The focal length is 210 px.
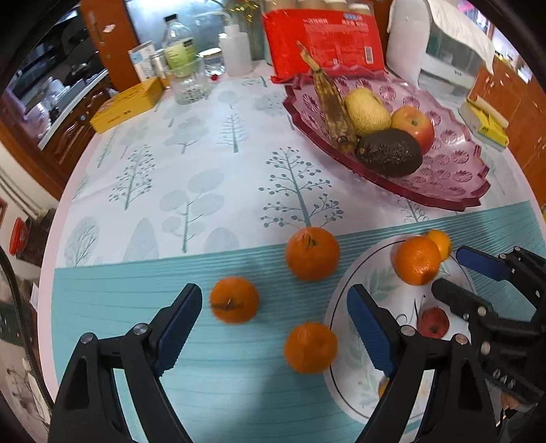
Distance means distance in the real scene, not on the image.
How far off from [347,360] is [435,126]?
13.38 inches

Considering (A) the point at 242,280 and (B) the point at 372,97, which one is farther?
(B) the point at 372,97

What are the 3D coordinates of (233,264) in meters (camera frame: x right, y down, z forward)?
(-0.036, 0.032, 0.194)

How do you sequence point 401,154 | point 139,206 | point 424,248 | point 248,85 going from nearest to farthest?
point 424,248, point 401,154, point 139,206, point 248,85

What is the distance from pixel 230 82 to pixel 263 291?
42.2 cm

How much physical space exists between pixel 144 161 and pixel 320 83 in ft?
0.905

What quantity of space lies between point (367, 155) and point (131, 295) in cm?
29.8

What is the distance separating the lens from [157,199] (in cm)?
23.5

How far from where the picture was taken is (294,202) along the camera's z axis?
0.218 meters

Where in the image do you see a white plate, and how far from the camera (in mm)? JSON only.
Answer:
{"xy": [355, 382], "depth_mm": 139}

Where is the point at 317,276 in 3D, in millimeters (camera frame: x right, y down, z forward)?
(36, 36, 160)

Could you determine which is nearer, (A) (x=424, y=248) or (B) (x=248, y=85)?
(A) (x=424, y=248)

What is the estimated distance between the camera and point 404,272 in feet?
0.512

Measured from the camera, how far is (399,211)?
0.676 feet

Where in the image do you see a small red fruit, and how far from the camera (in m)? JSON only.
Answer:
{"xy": [433, 322], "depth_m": 0.131}

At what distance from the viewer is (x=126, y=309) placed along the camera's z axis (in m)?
0.178

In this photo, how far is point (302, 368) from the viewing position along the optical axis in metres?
0.124

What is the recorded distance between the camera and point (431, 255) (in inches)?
5.69

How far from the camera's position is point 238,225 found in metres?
0.211
